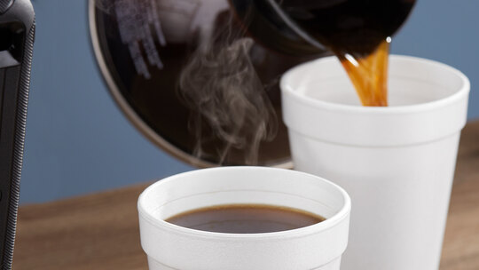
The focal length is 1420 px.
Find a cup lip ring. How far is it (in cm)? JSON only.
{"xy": [243, 237], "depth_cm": 58.3}
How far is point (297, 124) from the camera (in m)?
0.754
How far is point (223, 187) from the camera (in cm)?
66.3
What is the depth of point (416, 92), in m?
0.816
